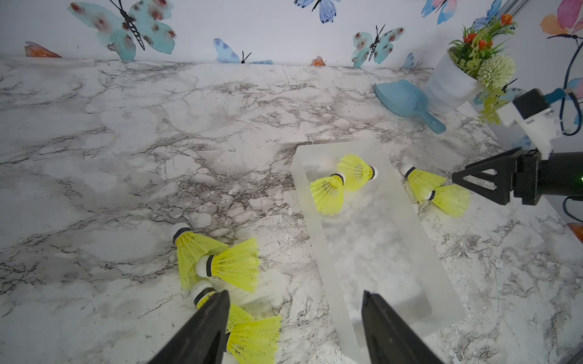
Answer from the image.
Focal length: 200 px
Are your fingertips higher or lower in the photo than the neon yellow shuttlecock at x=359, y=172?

lower

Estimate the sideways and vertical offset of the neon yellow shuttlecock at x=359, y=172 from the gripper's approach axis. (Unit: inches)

right 4.5 in, down 2.2 in

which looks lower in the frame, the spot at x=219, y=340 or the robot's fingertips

the spot at x=219, y=340

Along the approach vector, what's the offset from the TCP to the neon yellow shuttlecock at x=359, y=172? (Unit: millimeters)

about 271 mm

